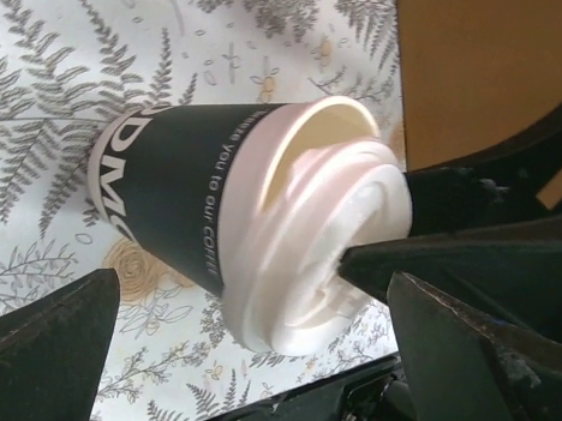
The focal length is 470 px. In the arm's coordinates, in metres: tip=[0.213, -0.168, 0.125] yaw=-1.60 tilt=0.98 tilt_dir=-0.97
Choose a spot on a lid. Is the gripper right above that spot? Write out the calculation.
Lid: pixel (287, 304)
Going straight down, the gripper lands at: (254, 281)
Offset right in the picture ≈ 0.004 m
Offset up in the picture ≈ -0.006 m
Picture right, in the arm's axes = (cos(yaw), sin(yaw)) = (cos(-1.60), sin(-1.60)) = (-0.029, -1.000)
Picture up, in the arm's axes = (-sin(yaw), cos(yaw)) = (1.000, -0.029)
Move = offset right · picture right + offset up · picture up = 0.004 · (-0.029, -1.000) + (-0.006) · (1.000, -0.029) = (-0.006, -0.004) m
Goal = tip + move = (0.213, -0.168) + (-0.006, -0.004) = (0.207, -0.172) m
Distance to move = √((-0.006)² + (-0.004)²) = 0.007 m
Lined up (within 0.02 m)? 0.007 < 0.02, so yes
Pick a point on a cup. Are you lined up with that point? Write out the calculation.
Cup: pixel (250, 197)
Going straight down, the gripper lands at: (254, 281)
Offset right in the picture ≈ -0.002 m
Offset up in the picture ≈ 0.029 m
Picture right, in the arm's axes = (cos(yaw), sin(yaw)) = (cos(-1.60), sin(-1.60)) = (-0.029, -1.000)
Picture up, in the arm's axes = (-sin(yaw), cos(yaw)) = (1.000, -0.029)
Move = offset right · picture right + offset up · picture up = -0.002 · (-0.029, -1.000) + 0.029 · (1.000, -0.029) = (0.029, 0.001) m
Goal = tip + move = (0.213, -0.168) + (0.029, 0.001) = (0.242, -0.167) m
Distance to move = √(0.029² + 0.001²) = 0.029 m
Lined up (within 0.02 m)? 0.029 ≥ 0.02, so no
